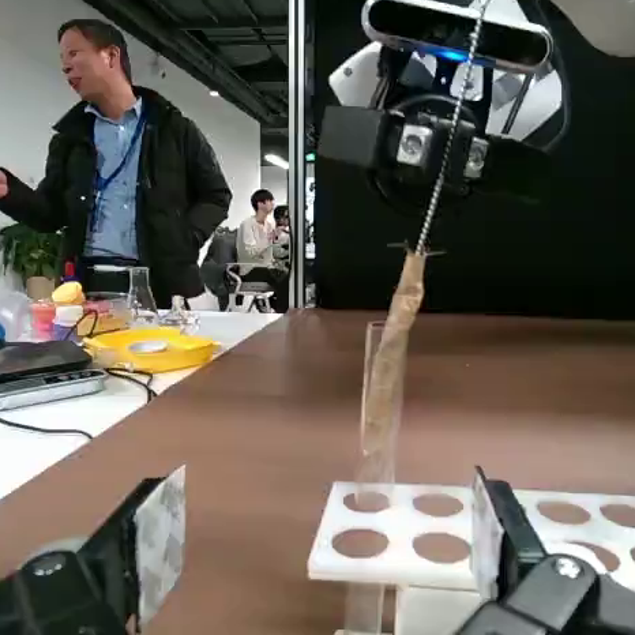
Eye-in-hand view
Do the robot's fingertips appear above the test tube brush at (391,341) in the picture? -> no
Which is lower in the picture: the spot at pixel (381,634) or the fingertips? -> the spot at pixel (381,634)
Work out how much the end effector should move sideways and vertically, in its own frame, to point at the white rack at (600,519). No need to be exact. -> right: 5 inches / down: 2 inches
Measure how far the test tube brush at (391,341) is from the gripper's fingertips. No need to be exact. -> 3 inches
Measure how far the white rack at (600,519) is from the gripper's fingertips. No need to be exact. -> 6 inches
